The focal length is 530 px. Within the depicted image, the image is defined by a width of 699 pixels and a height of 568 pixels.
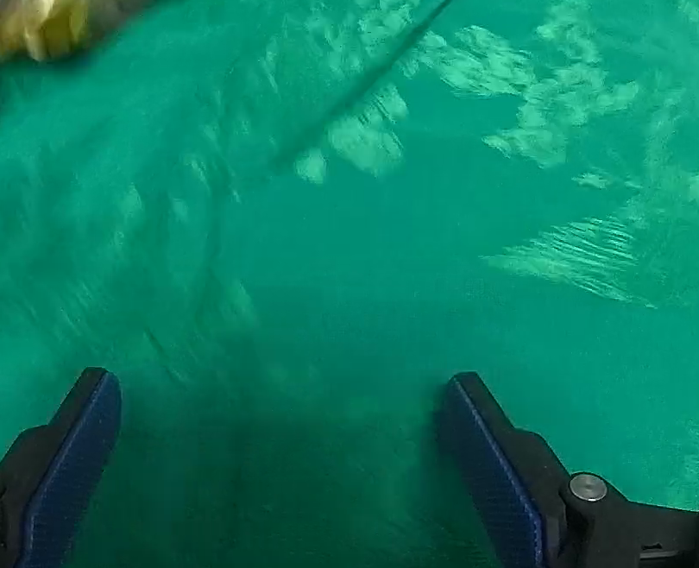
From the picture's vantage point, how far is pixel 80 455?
0.089 meters

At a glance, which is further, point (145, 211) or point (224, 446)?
point (145, 211)

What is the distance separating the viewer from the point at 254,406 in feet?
0.455

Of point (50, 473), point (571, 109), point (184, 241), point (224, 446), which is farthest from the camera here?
point (571, 109)

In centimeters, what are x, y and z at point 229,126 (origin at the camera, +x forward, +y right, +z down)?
(19.2, -4.5, -6.0)

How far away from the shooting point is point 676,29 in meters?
0.217

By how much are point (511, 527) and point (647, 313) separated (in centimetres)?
9.6

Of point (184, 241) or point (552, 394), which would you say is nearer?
point (552, 394)

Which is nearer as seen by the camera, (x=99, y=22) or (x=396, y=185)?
(x=396, y=185)

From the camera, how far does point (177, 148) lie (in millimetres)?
187

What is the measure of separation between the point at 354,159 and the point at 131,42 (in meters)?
0.141

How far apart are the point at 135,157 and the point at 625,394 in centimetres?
18.6

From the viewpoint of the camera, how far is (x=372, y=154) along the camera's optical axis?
18.0 centimetres

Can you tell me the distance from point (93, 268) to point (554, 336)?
0.479 ft

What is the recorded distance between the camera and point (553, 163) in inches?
6.87

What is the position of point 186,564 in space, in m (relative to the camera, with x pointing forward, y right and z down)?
(0.118, -0.038, 0.072)

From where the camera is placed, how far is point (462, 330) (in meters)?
0.147

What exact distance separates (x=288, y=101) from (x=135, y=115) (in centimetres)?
6.5

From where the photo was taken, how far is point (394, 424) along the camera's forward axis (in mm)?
135

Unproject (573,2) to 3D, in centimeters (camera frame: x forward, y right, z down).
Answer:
(22.8, 12.0, -13.9)

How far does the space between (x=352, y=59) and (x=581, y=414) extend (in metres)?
0.161

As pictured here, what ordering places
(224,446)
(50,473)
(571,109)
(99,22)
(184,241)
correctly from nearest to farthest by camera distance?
(50,473) → (224,446) → (184,241) → (571,109) → (99,22)

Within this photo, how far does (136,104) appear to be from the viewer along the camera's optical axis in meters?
0.203
